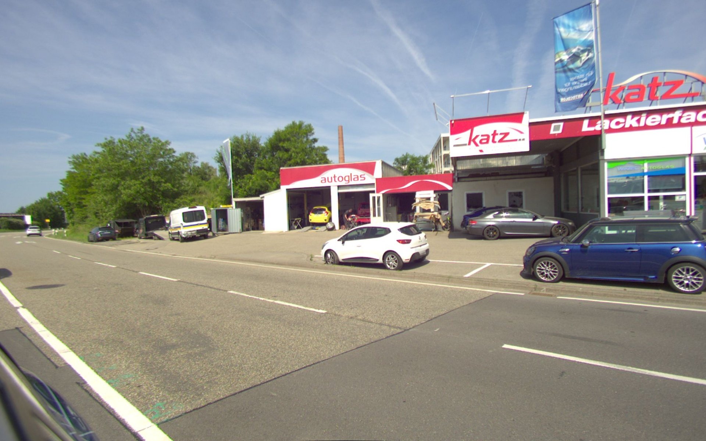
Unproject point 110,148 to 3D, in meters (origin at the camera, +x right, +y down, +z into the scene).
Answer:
(-25.86, -7.55, 40.07)

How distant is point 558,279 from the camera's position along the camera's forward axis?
8.51m

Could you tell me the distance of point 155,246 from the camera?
29457 millimetres

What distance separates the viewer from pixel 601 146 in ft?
45.1

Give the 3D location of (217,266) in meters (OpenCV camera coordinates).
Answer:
(-5.39, 1.91, 15.21)

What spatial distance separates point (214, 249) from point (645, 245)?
20993mm

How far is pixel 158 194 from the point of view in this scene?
4555 cm

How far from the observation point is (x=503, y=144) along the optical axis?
14706 millimetres

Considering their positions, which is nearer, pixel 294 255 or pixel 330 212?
pixel 294 255

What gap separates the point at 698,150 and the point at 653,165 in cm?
131

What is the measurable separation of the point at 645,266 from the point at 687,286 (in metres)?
0.71

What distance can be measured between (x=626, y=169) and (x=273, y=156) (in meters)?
32.9

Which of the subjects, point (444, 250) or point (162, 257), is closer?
point (444, 250)

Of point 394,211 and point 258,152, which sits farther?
point 258,152

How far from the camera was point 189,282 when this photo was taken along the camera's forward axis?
422 inches

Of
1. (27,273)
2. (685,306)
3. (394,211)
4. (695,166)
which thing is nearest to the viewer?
(685,306)

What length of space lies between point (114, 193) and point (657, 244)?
50106mm

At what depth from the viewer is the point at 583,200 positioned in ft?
54.5

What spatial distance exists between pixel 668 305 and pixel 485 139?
976cm

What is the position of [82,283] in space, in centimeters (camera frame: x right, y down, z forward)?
(-796, 186, 1102)

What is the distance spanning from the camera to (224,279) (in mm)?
11414

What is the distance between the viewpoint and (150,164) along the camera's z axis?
42.5m

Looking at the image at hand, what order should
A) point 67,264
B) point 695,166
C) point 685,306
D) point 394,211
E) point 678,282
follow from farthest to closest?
point 394,211
point 67,264
point 695,166
point 678,282
point 685,306
